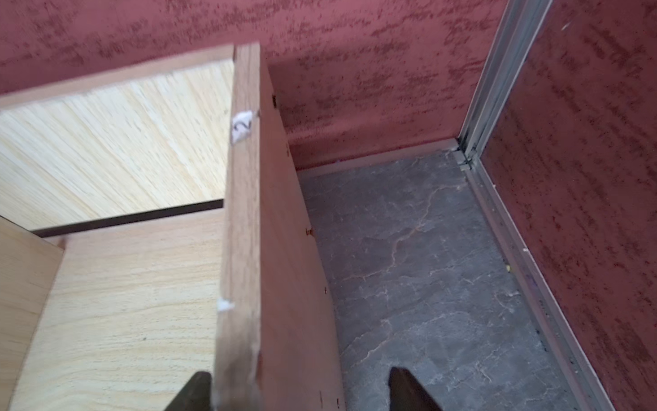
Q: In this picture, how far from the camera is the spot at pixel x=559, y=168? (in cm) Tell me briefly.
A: From where the picture was taken, the spot at pixel x=559, y=168 is about 41.6 cm away.
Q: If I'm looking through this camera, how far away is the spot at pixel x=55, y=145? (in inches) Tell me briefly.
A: The range from the camera to the spot at pixel x=55, y=145 is 5.5 in.
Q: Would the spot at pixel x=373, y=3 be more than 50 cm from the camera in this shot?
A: no
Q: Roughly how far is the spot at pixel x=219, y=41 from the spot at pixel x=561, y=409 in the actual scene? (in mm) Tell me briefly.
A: distance from the spot at pixel x=219, y=41 to the spot at pixel x=561, y=409 is roughly 563 mm
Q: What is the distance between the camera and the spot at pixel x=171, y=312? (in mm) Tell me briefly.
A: Relative to the camera, the spot at pixel x=171, y=312 sits at a depth of 187 mm.
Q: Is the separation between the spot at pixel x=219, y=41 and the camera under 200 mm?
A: no
